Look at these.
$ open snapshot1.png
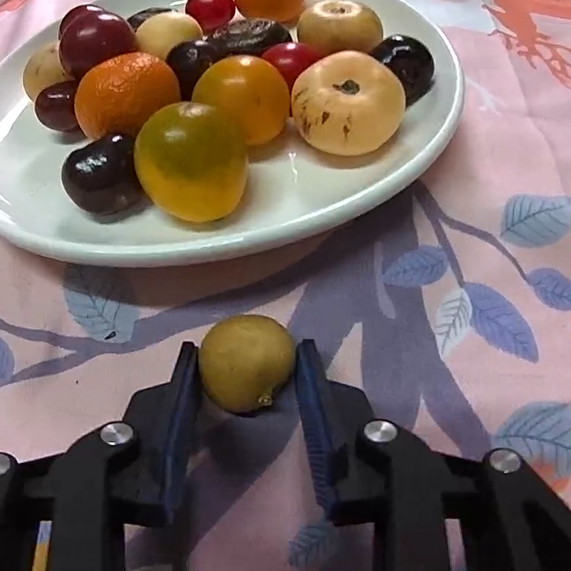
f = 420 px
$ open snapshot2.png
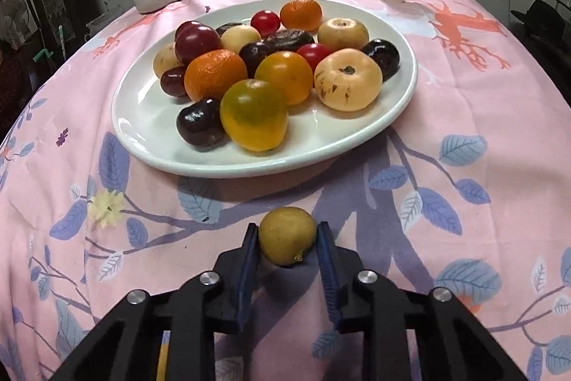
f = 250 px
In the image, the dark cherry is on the right.
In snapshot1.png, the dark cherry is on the right.
